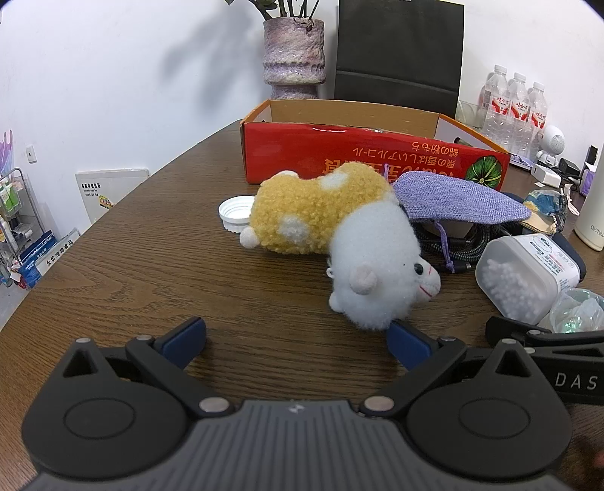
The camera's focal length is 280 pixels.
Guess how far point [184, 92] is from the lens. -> 632 millimetres
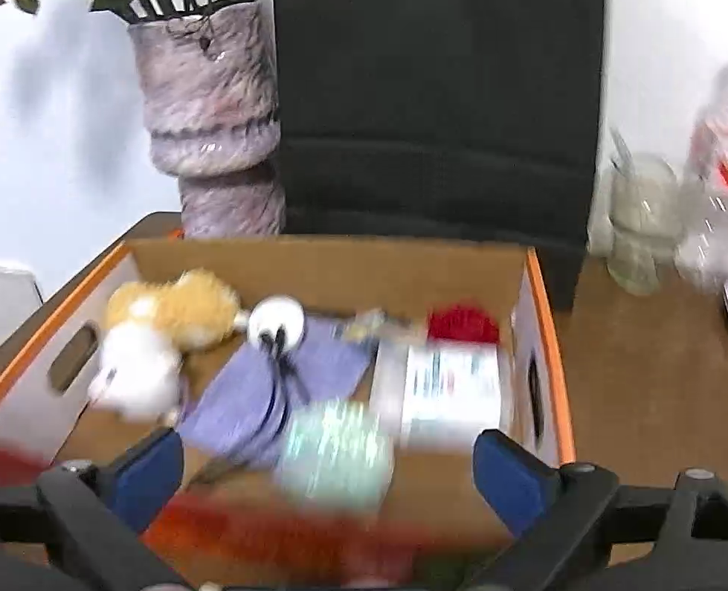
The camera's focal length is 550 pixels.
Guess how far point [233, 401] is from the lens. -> 355 millimetres
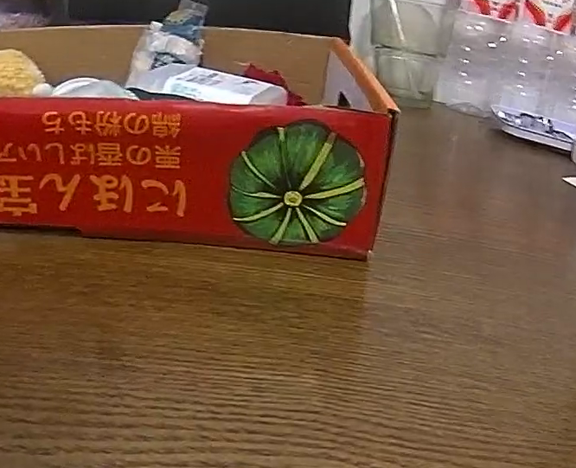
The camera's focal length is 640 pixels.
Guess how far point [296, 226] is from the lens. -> 285 millimetres
